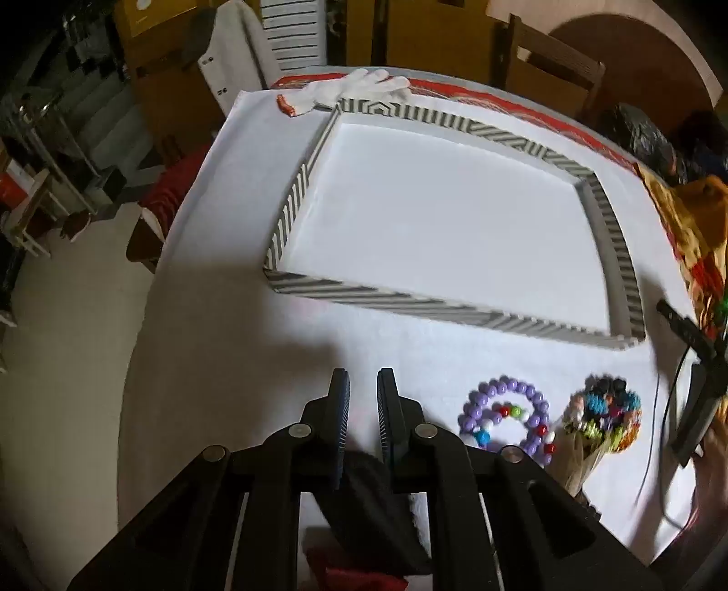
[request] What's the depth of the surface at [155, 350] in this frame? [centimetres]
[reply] 17.6 centimetres
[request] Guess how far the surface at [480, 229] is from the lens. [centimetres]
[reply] 22.6 centimetres
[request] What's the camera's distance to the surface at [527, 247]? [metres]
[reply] 0.223 metres
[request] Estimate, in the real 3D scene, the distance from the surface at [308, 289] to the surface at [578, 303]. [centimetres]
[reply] 23.8 centimetres
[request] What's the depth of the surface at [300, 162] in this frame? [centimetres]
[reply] 25.1 centimetres
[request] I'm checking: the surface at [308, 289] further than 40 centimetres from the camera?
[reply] No
